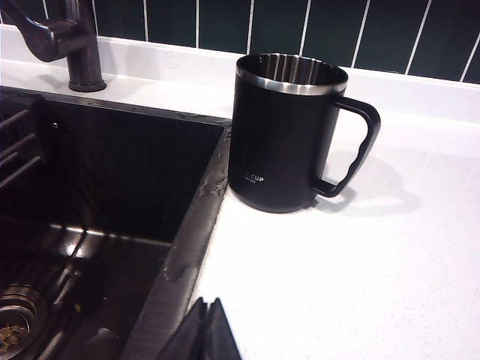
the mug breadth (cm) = 10.6
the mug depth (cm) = 24.3
